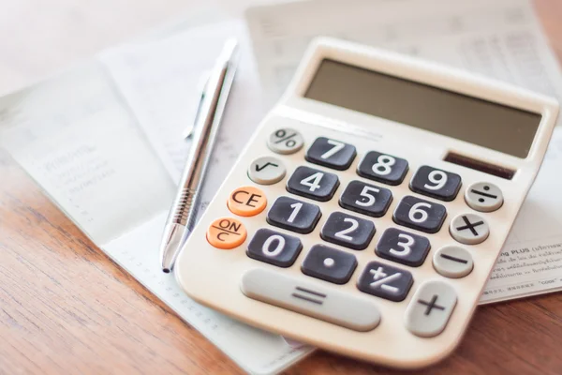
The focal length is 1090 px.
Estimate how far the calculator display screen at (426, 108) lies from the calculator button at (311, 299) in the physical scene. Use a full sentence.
The estimated distance from the calculator display screen at (426, 108) to the calculator button at (311, 299) is 11.4 centimetres.
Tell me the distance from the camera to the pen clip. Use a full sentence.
Measured from the camera, the pen clip is 52.7 centimetres away.
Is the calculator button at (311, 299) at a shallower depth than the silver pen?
Yes.
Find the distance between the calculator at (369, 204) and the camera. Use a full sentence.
The calculator at (369, 204) has a depth from the camera of 44.6 centimetres.
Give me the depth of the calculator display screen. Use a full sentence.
The calculator display screen has a depth from the camera of 48.0 centimetres.
